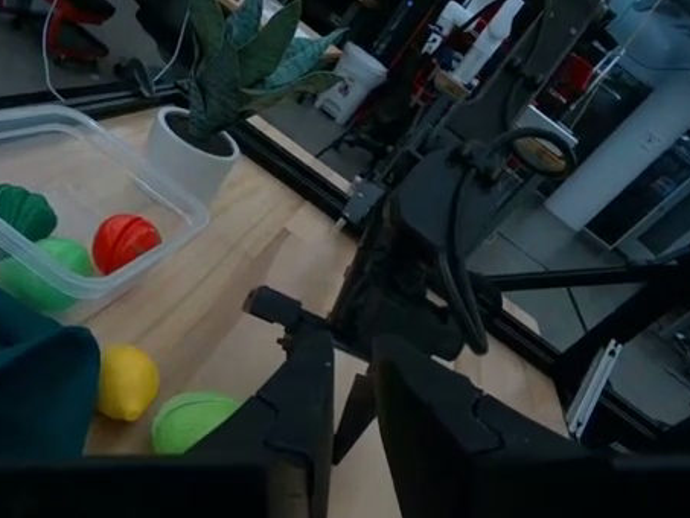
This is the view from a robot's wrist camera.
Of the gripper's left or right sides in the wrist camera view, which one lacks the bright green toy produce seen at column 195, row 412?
right
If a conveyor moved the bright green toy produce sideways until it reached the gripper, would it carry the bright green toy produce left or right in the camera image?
right
